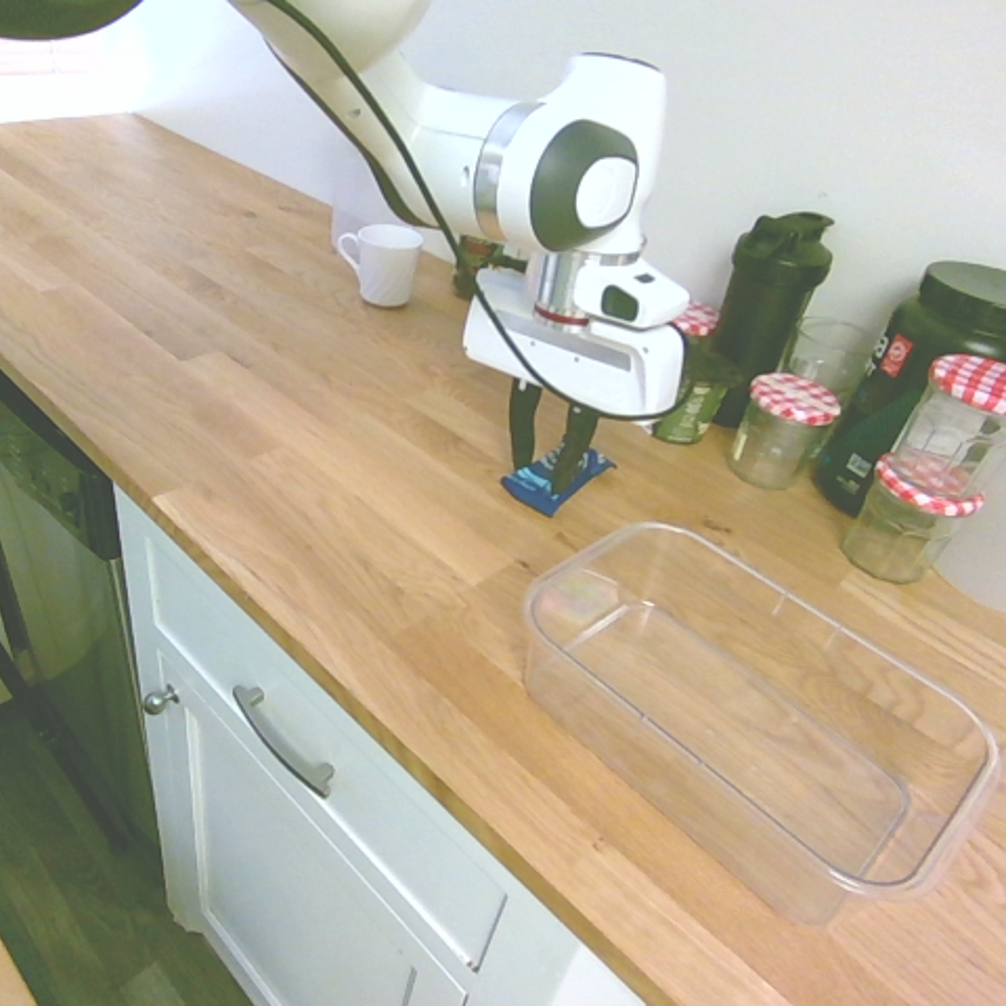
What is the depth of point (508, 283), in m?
0.706
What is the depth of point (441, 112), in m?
0.568
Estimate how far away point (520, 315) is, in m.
0.700
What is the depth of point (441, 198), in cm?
57.5
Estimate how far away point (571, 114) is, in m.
0.523
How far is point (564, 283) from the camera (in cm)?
63.0
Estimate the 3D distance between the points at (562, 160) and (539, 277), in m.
0.134
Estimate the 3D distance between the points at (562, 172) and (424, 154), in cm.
10.6
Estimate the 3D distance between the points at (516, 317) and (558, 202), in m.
0.182
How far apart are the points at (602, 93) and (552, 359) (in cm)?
20.8
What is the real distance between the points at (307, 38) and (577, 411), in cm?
39.4
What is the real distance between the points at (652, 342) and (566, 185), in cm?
14.9
